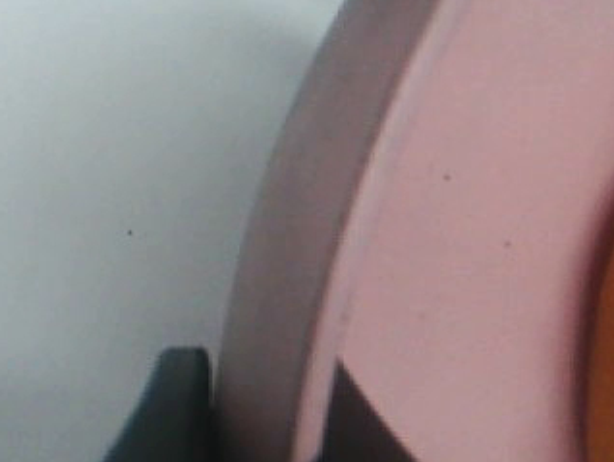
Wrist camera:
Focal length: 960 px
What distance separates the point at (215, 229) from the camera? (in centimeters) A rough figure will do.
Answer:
28 centimeters
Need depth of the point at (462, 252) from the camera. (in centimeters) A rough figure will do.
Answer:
15 centimeters
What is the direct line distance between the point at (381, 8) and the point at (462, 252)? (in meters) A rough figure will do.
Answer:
0.05 meters
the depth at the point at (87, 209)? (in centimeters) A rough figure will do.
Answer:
24 centimeters
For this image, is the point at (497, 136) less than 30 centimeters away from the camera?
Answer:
yes
